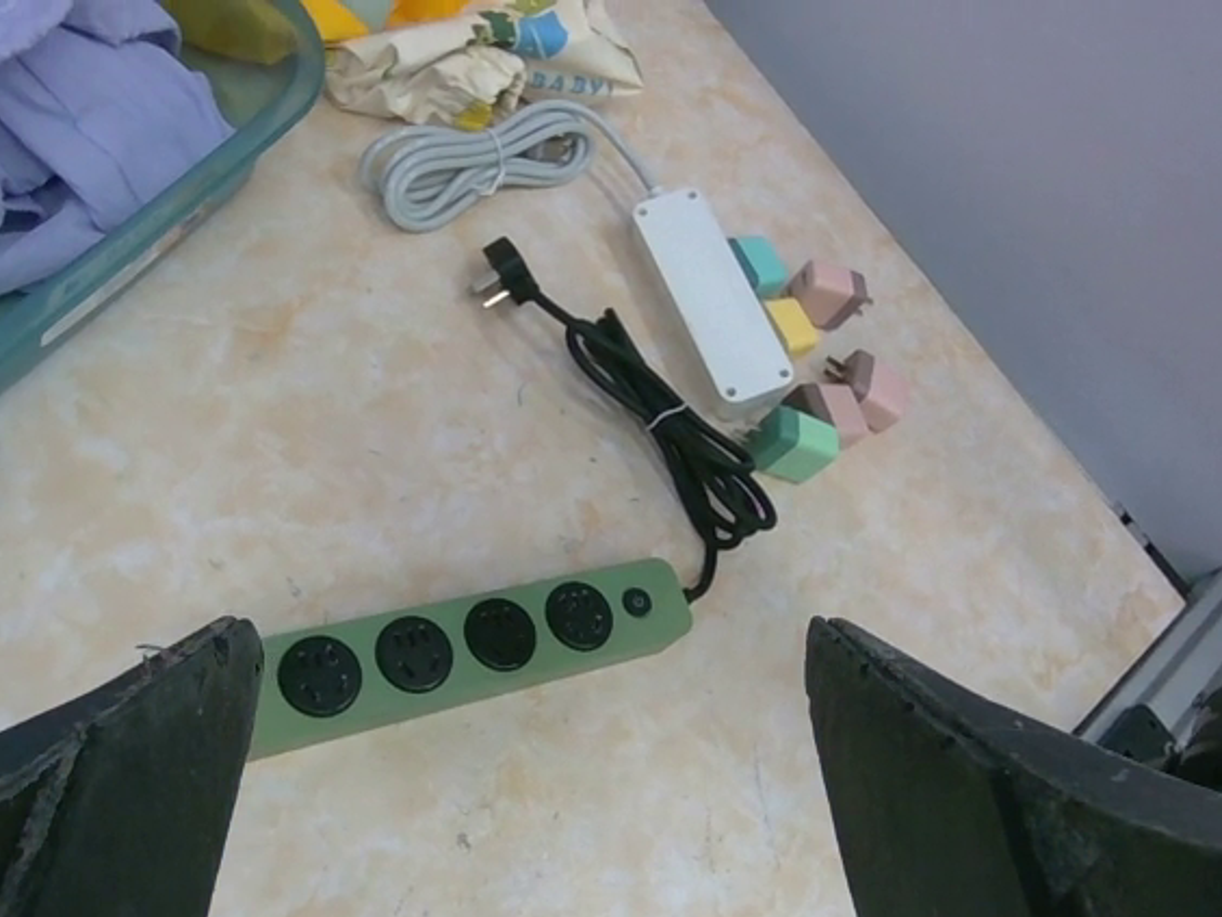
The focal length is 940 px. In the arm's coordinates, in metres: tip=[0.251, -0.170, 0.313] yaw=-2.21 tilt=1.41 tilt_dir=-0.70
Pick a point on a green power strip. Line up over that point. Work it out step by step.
Green power strip: pixel (365, 673)
Going straight down, the gripper lands at: (297, 905)
Gap right in the picture ≈ 0.015 m
Gap up in the picture ≈ 0.094 m
Picture right, in the arm's axes = (cos(yaw), sin(yaw)) = (cos(-2.21), sin(-2.21)) = (-0.597, -0.803)
Picture up, in the arm's axes = (-sin(yaw), cos(yaw)) = (0.803, -0.597)
Move = gap right · picture right + gap up · picture up = 0.015 · (-0.597, -0.803) + 0.094 · (0.803, -0.597) = (0.067, -0.068) m
Target = tip + move = (0.251, -0.170) + (0.067, -0.068) = (0.318, -0.238) m
Length of the move = √(0.067² + (-0.068)²) = 0.095 m
Lined up before moving (within 0.02 m)? 0.095 ≥ 0.02, so no
